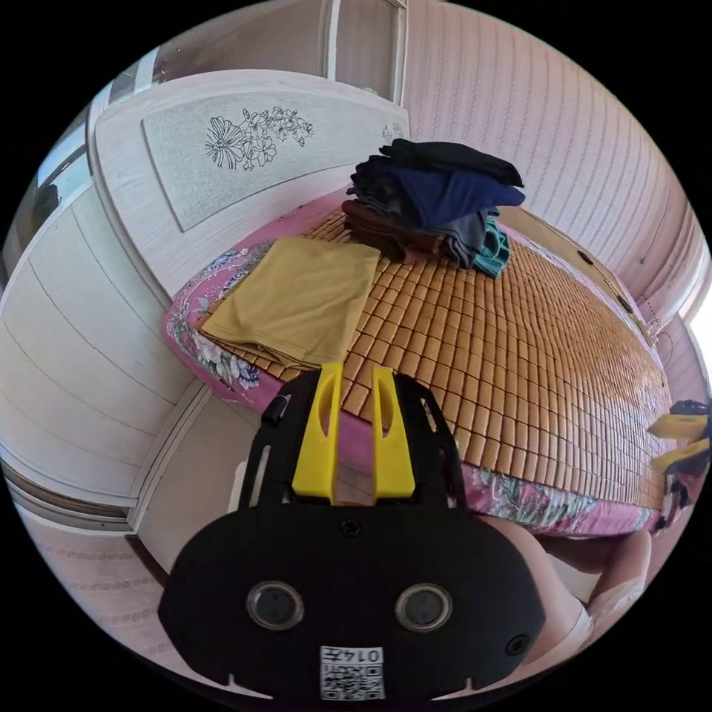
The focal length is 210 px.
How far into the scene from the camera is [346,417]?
0.304 metres

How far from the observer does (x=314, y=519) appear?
47mm

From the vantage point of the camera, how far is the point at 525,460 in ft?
0.866

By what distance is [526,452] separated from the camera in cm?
27.1

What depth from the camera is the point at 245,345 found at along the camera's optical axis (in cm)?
35.5

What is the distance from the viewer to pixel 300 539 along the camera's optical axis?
0.137ft

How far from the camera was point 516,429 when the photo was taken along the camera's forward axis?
29.3 centimetres

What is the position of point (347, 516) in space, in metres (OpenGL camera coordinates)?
(-0.004, -0.043, -0.048)

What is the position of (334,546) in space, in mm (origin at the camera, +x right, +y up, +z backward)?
(-7, -47, -41)

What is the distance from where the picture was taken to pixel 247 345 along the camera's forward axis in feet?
1.165

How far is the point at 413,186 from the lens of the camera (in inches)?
13.18

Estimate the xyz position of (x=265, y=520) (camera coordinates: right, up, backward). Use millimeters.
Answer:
(-27, -45, -45)
